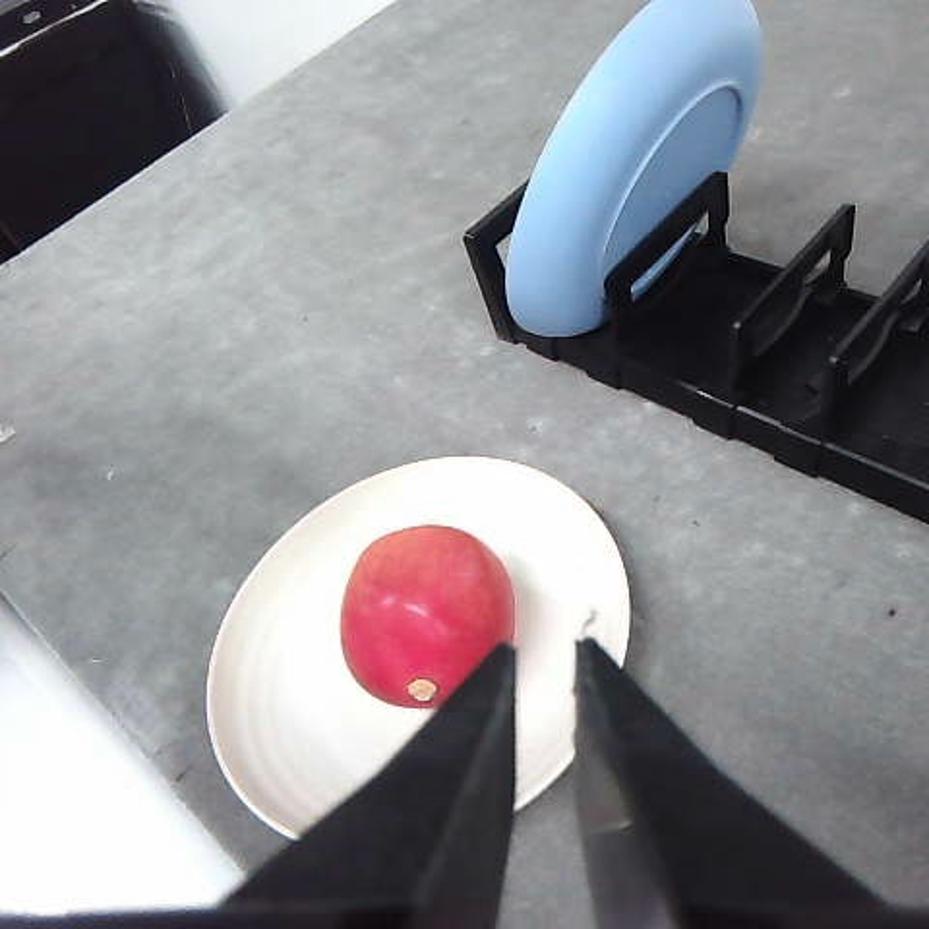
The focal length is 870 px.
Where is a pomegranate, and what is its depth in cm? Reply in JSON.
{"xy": [430, 595], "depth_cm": 35.6}
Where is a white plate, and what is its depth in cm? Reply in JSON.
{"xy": [300, 734], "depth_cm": 39.9}
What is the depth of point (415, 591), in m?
0.356
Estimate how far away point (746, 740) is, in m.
0.363
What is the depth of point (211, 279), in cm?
67.8
